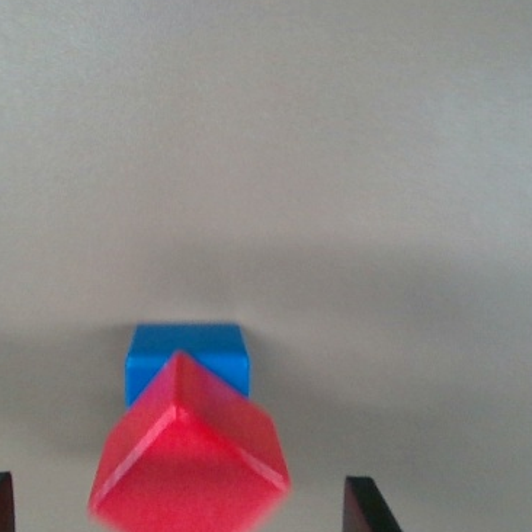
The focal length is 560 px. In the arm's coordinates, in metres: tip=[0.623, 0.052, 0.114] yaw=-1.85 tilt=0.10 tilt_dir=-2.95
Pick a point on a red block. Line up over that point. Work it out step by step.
Red block: pixel (191, 484)
Spot straight below the gripper: (185, 462)
Offset right in the picture ≈ 0.001 m
Offset up in the picture ≈ -0.008 m
Picture right, in the arm's axes = (cos(yaw), sin(yaw)) = (cos(-1.85), sin(-1.85)) = (-0.276, -0.961)
Picture up, in the arm's axes = (-sin(yaw), cos(yaw)) = (0.961, -0.276)
Move = offset right * picture right + offset up * picture up = 0.001 * (-0.276, -0.961) + (-0.008) * (0.961, -0.276) = (-0.008, 0.001) m
New position = tip + move = (0.623, 0.052) + (-0.008, 0.001) = (0.615, 0.053) m
Length of the move = sqrt((-0.008)^2 + 0.001^2) = 0.008 m
Lined up before the move (within 0.02 m)? 0.008 < 0.02, so yes
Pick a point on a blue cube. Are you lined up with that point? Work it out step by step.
Blue cube: pixel (186, 336)
Spot straight below the gripper: (185, 462)
Offset right in the picture ≈ 0.000 m
Offset up in the picture ≈ 0.020 m
Picture right, in the arm's axes = (cos(yaw), sin(yaw)) = (cos(-1.85), sin(-1.85)) = (-0.276, -0.961)
Picture up, in the arm's axes = (-sin(yaw), cos(yaw)) = (0.961, -0.276)
Move = offset right * picture right + offset up * picture up = 0.000 * (-0.276, -0.961) + 0.020 * (0.961, -0.276) = (0.019, -0.006) m
New position = tip + move = (0.623, 0.052) + (0.019, -0.006) = (0.642, 0.046) m
Length of the move = sqrt(0.019^2 + (-0.006)^2) = 0.01992 m
Lined up (within 0.02 m)? 0.01992 < 0.02, so yes
